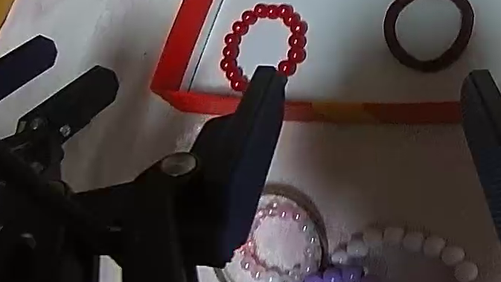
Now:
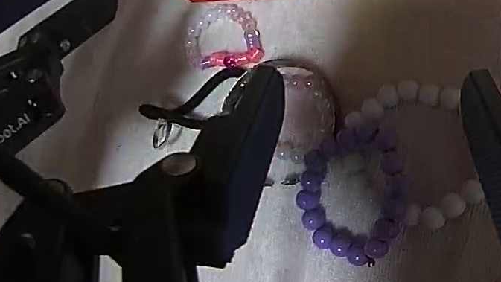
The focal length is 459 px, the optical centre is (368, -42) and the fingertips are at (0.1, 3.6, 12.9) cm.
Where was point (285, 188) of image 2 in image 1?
out of view
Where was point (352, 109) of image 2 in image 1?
[338, 247]
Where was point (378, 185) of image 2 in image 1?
out of view
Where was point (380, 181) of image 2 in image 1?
out of view
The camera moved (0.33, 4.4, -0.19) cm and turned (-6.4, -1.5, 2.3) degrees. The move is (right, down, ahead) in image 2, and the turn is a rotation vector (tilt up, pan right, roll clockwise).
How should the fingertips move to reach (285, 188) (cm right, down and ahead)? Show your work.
In image 1: out of view, so can't triangulate
Depth by eye ≈ 18.5 cm
Right of the camera ≈ -3.7 cm
Down from the camera ≈ 10.3 cm
From the fingertips = (right, down, depth) − fingertips = (-3.7, 10.3, 18.5) − (0.1, 3.6, 12.9) = (-3.8, 6.7, 5.6) cm
Between the fingers? no
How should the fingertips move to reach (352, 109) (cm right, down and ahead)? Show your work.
In image 1: (338, 247)
Lens distortion: too large to triangulate
Depth by eye ≈ 19.5 cm
Right of the camera ≈ -0.7 cm
Down from the camera ≈ 6.7 cm
From the fingertips = (right, down, depth) − fingertips = (-0.7, 6.7, 19.5) − (0.1, 3.6, 12.9) = (-0.8, 3.1, 6.6) cm
Between the fingers? no
